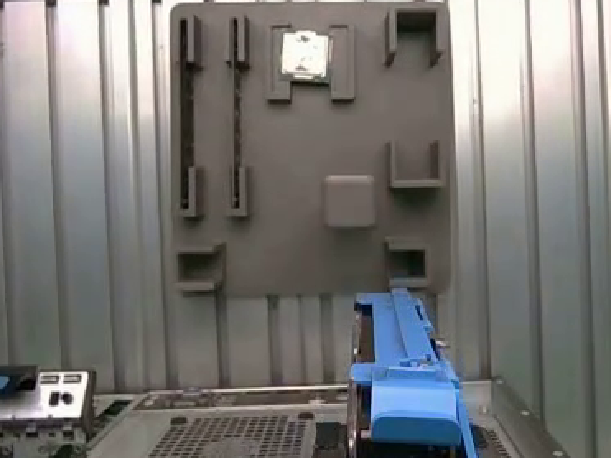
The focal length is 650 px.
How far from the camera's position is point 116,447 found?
1.301 ft

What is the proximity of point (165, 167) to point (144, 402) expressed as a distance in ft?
0.564

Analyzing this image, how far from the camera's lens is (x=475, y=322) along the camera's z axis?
491 mm

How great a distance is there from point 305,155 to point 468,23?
0.160 metres

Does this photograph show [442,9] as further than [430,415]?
Yes

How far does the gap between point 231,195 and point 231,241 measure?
0.133 feet

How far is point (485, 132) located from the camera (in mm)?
484

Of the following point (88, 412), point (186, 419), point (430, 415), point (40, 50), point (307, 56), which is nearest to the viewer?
point (430, 415)

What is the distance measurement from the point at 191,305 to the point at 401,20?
0.264 meters

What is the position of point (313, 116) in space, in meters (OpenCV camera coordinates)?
(0.007, -0.084, 0.482)

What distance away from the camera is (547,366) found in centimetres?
48.9

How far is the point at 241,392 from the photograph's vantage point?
49.2 cm

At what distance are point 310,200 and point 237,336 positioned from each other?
0.387ft

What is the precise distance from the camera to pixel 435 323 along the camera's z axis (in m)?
0.490

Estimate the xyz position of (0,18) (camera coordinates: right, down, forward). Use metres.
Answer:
(-0.230, -0.160, 0.508)

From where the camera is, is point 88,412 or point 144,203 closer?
point 88,412

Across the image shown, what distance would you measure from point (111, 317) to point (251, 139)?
17.3cm

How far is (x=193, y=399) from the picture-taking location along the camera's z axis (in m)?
0.476

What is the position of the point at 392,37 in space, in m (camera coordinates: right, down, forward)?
(0.061, -0.133, 0.443)

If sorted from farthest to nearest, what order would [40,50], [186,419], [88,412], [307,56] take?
1. [40,50]
2. [307,56]
3. [186,419]
4. [88,412]

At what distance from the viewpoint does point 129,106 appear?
502 millimetres

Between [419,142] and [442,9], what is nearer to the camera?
[442,9]

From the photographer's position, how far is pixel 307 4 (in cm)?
48.2
